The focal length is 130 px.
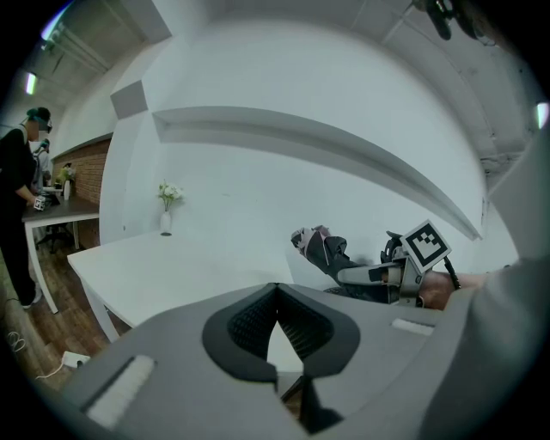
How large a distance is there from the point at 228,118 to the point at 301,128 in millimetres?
418

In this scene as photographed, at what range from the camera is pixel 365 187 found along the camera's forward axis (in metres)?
0.724

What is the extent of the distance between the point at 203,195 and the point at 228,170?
204 millimetres

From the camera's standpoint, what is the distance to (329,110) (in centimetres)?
52.0

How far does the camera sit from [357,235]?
0.748 m

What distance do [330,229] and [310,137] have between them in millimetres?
557

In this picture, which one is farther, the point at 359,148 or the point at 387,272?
the point at 359,148

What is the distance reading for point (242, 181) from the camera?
2.270 ft

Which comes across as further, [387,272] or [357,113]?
[357,113]

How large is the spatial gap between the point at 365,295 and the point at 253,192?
65.3 cm

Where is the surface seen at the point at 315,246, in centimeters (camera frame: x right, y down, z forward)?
(9.5, 6.3, 29.3)

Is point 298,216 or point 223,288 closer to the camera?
point 223,288

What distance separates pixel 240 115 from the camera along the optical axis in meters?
0.576

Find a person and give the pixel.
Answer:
(17, 172)

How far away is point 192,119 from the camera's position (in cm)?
60.5

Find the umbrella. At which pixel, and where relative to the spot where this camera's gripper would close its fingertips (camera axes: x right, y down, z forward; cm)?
(320, 251), offset (9.3, 1.9, 16.8)

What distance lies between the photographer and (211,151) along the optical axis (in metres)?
0.667

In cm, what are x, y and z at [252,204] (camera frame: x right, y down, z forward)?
(-12.6, -7.9, 70.5)

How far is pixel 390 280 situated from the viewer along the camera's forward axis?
0.480 feet
